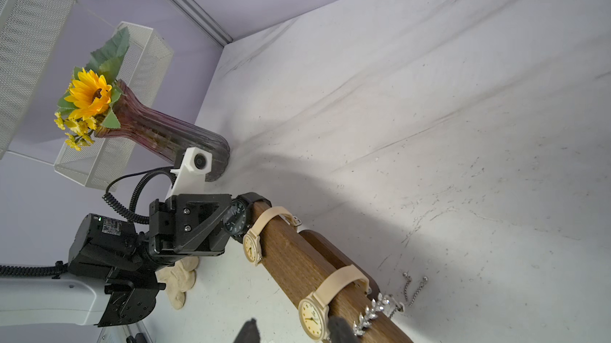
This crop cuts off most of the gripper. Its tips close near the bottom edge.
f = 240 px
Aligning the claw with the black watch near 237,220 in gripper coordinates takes 6.7 centimetres to the left and 6.9 centimetres down.
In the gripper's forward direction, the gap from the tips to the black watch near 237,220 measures 18.3 centimetres.
